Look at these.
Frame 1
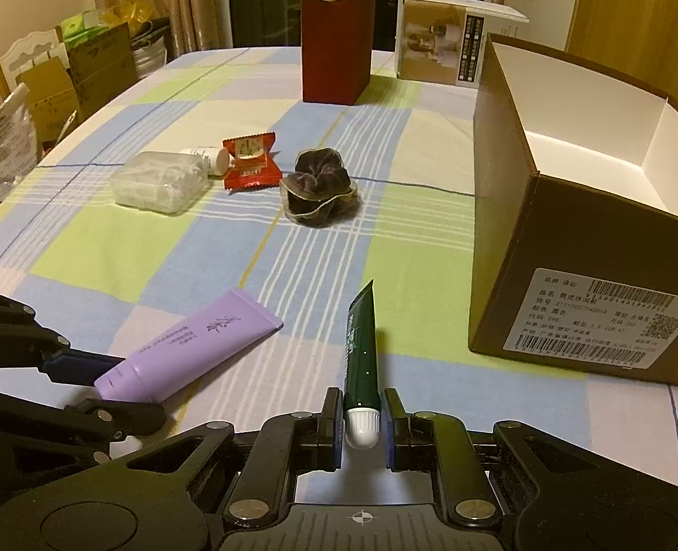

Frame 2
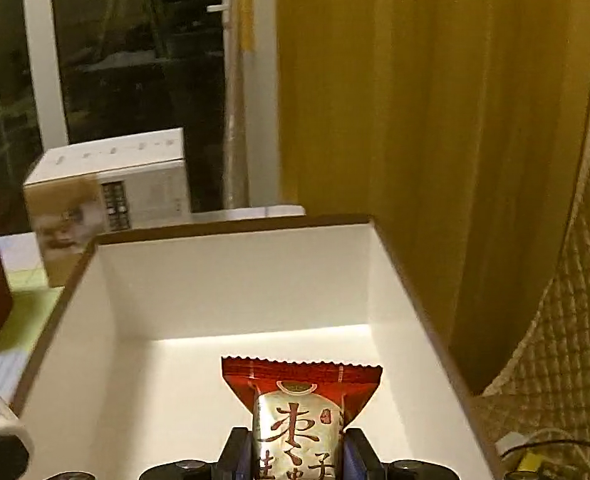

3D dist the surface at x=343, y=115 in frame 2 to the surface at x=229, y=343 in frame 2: 380 millimeters
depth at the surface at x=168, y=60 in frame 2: 1777 millimeters
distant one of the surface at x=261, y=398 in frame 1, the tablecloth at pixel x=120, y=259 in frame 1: The tablecloth at pixel x=120, y=259 in frame 1
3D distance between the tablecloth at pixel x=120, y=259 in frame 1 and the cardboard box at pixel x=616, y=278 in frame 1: 324 millimeters
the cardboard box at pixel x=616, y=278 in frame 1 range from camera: 142 millimeters
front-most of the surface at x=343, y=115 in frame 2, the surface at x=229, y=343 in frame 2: The surface at x=229, y=343 in frame 2
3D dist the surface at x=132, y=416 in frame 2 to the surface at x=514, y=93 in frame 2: 680 millimeters
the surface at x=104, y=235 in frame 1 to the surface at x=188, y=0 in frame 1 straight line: 1559 millimeters
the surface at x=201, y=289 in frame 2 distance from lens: 467 millimeters
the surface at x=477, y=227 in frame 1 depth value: 266 millimeters
